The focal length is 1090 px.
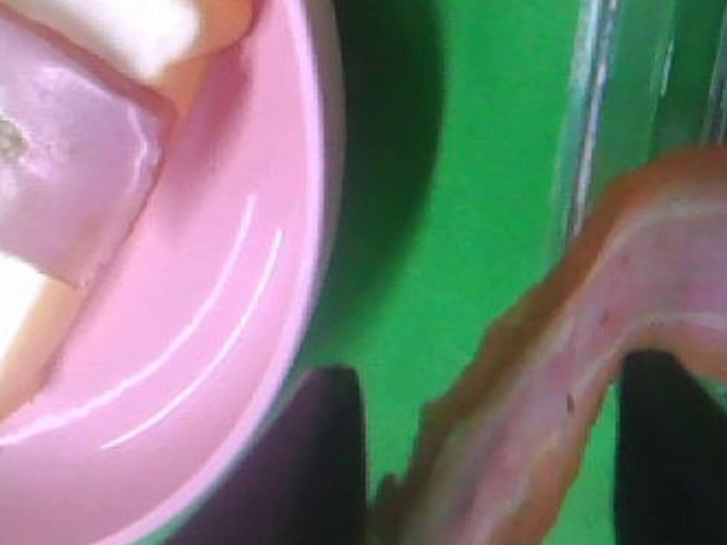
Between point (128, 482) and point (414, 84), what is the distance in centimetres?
9.6

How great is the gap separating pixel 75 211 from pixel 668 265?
0.10 metres

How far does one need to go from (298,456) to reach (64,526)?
14.5 cm

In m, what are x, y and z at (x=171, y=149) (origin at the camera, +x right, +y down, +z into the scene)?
(-0.036, -0.023, 0.211)

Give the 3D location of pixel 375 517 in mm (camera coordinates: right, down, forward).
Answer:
(1, 25, 115)

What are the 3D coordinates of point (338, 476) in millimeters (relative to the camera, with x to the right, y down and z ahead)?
(-2, 19, 104)

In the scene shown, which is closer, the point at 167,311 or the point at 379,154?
the point at 379,154

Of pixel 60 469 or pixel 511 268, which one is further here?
pixel 60 469

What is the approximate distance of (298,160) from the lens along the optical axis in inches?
7.34

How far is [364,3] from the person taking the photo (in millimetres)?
191

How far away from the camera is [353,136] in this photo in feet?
0.66

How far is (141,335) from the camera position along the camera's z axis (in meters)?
0.23

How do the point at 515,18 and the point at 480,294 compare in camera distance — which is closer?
the point at 515,18

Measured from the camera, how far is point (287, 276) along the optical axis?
190 millimetres

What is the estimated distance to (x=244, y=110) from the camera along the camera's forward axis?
202 millimetres

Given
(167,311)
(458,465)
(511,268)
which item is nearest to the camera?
(458,465)

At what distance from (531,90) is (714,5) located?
0.03 meters

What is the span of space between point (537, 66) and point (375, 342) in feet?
0.21

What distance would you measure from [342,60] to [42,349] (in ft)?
0.30

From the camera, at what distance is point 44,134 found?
0.19 meters

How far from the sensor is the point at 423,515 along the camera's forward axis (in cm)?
11.3

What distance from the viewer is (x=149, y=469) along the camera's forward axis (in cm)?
22.0

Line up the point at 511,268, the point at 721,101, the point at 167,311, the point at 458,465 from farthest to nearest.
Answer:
1. the point at 167,311
2. the point at 511,268
3. the point at 721,101
4. the point at 458,465
